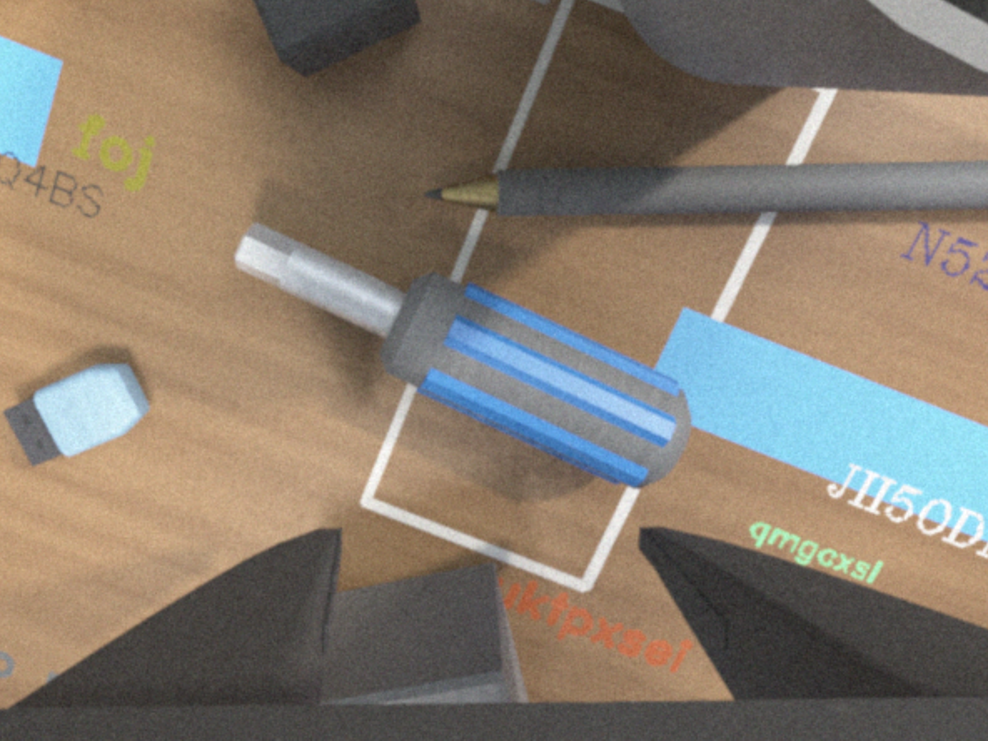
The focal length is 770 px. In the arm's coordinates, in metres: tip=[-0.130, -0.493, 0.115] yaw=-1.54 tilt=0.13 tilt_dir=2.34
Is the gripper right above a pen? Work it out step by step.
Pen: pixel (791, 187)
Going straight down, the gripper lands at: (486, 477)
Offset right in the image ≈ 0.055 m
Offset up in the image ≈ 0.064 m
Image right, in the arm's axes = (cos(yaw), sin(yaw)) = (cos(-1.54), sin(-1.54)) = (0.031, -1.000)
Image up, in the arm's axes = (-sin(yaw), cos(yaw)) = (1.000, 0.031)
Move = offset right · image right + offset up · image up = 0.055 · (0.031, -1.000) + 0.064 · (1.000, 0.031) = (0.066, -0.053) m
New position = tip + move = (-0.130, -0.493) + (0.066, -0.053) = (-0.064, -0.546) m
Length of the move = √(0.066² + (-0.053)²) = 0.085 m
Lined up (within 0.02 m)? 0.085 ≥ 0.02, so no
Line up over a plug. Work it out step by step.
Plug: pixel (77, 413)
Going straight down, the gripper lands at: (486, 477)
Offset right in the image ≈ -0.090 m
Offset up in the image ≈ 0.016 m
Image right, in the arm's axes = (cos(yaw), sin(yaw)) = (cos(-1.54), sin(-1.54)) = (0.031, -1.000)
Image up, in the arm's axes = (-sin(yaw), cos(yaw)) = (1.000, 0.031)
Move = offset right · image right + offset up · image up = -0.090 · (0.031, -1.000) + 0.016 · (1.000, 0.031) = (0.013, 0.090) m
New position = tip + move = (-0.130, -0.493) + (0.013, 0.090) = (-0.117, -0.403) m
Length of the move = √(0.013² + 0.090²) = 0.091 m
Lined up before moving (within 0.02 m)? 0.091 ≥ 0.02, so no
